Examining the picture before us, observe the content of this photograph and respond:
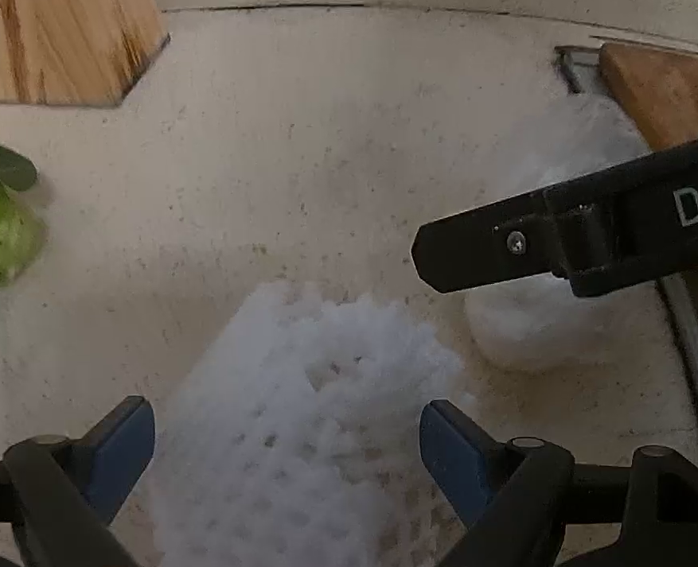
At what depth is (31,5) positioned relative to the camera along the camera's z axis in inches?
9.22

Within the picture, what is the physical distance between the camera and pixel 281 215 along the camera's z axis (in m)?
0.234

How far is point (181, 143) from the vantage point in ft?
0.859

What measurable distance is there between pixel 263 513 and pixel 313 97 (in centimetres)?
20.7

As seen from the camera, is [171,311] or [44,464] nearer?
[44,464]

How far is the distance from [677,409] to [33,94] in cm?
33.5

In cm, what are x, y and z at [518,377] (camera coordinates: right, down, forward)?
(5.7, 3.1, 19.1)

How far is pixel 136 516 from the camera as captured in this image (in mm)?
154

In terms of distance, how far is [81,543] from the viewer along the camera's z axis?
0.063m

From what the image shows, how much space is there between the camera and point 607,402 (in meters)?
0.185

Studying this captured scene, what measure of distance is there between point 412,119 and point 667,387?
0.166 meters

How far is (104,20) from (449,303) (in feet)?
0.703

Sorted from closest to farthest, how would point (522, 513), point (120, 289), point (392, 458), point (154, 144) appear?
point (522, 513) → point (392, 458) → point (120, 289) → point (154, 144)

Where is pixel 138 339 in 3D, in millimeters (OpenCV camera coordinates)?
(-72, 20, 195)

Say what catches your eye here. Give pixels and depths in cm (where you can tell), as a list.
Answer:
- speckled kitchen countertop [321, 134]: 26.6 cm
- white foam net [313, 421]

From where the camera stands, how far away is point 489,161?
258 mm

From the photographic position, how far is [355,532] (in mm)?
142

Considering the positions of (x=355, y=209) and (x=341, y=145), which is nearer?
(x=355, y=209)
